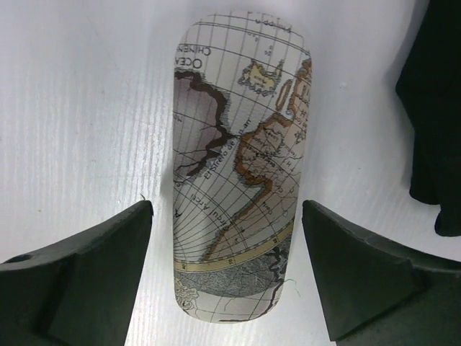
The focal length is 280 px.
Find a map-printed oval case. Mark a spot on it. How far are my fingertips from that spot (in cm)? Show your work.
Where the fingertips would meet: pixel (227, 205), depth ≈ 14.9 cm
Map-printed oval case: pixel (238, 166), depth ≈ 12.3 cm
Ahead = object depth - fingertip depth = 12.3 - 14.9 = -2.6 cm
Right of the fingertips ≈ 0.5 cm
Down from the fingertips ≈ -2.0 cm
Total distance = √(ahead² + right² + down²) = √((-2.6)² + 0.5² + (-2.0)²) = 3.3 cm
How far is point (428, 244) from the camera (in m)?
0.174
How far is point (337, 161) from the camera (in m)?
0.160
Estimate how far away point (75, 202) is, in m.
0.171
